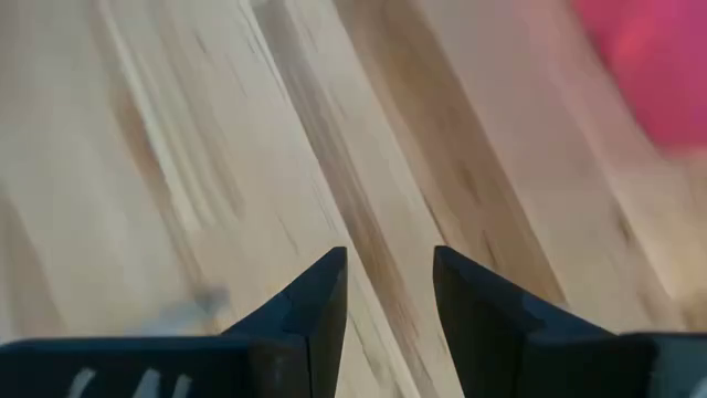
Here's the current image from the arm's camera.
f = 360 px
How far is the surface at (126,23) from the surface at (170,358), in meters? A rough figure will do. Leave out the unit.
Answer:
0.26
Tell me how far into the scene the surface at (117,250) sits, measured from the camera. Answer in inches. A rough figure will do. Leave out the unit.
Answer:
8
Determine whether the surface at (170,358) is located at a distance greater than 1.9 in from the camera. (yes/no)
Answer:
no
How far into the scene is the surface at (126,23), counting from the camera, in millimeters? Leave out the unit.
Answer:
224
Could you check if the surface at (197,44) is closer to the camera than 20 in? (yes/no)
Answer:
yes
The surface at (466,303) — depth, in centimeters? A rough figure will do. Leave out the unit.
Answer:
8
